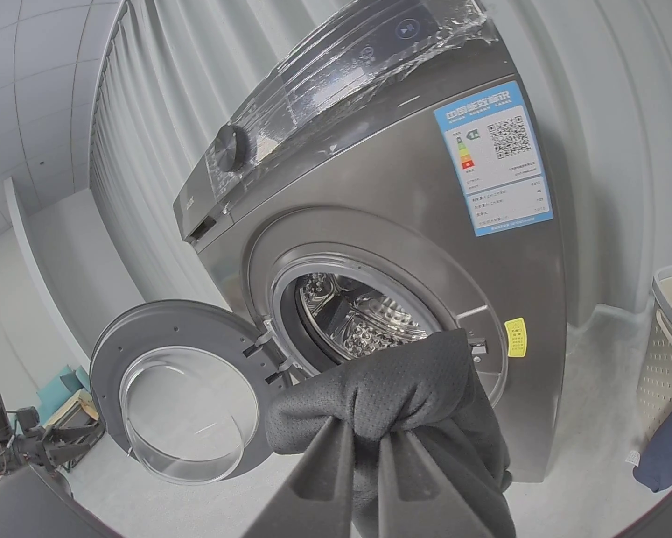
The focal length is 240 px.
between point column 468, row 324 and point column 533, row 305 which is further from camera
point column 468, row 324

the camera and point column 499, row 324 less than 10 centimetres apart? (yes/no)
no

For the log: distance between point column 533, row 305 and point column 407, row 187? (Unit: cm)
16.7 centimetres

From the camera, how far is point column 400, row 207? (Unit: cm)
22.0 centimetres

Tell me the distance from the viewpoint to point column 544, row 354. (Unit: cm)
19.8 centimetres

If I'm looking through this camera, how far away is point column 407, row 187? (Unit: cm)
20.6 centimetres

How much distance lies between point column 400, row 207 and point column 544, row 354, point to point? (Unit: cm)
22.6 centimetres

